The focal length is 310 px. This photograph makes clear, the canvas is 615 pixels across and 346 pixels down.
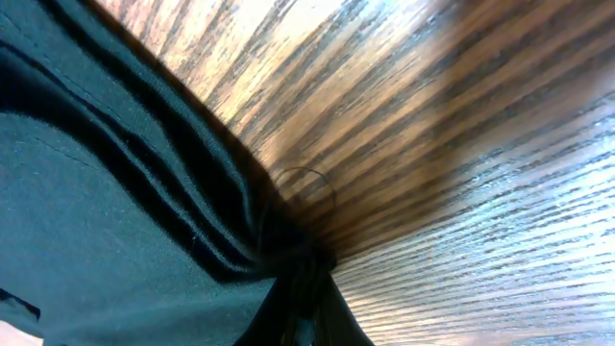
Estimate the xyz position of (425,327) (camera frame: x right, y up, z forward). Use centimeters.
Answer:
(3.8, -5.0, 9.9)

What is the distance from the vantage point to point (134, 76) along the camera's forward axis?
7.3 centimetres

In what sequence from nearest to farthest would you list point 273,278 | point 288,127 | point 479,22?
1. point 479,22
2. point 288,127
3. point 273,278

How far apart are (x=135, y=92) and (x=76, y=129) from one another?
33mm

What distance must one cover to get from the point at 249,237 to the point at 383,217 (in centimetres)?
4.0

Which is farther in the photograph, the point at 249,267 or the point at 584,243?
the point at 249,267

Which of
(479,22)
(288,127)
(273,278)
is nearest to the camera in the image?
(479,22)

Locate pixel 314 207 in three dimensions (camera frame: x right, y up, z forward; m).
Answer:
(0.002, -0.009, 0.078)

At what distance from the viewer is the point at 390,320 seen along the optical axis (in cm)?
10.3

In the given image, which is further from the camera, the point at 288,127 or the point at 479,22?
the point at 288,127

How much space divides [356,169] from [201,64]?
0.124 feet

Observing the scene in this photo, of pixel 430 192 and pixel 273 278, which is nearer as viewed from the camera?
pixel 430 192

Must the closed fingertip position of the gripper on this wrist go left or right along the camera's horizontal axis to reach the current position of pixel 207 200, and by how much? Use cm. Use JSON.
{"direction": "left", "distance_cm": 2.7}

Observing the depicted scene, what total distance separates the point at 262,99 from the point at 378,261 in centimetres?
5.2

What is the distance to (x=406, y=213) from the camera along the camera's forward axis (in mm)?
68

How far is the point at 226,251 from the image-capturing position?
0.10 m

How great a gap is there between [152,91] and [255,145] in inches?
1.09

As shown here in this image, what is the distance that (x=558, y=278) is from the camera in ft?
0.22

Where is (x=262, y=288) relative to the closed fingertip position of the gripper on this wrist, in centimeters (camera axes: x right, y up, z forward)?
(-1.3, -0.2, 0.3)

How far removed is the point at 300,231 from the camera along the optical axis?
0.287 feet

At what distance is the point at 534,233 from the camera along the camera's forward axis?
0.203 ft

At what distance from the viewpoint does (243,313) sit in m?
0.11

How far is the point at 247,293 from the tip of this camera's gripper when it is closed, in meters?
0.02

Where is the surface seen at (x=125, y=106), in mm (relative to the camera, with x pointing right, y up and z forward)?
(-46, 17, 79)

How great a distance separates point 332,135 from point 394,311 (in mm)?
68

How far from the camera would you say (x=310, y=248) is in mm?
87
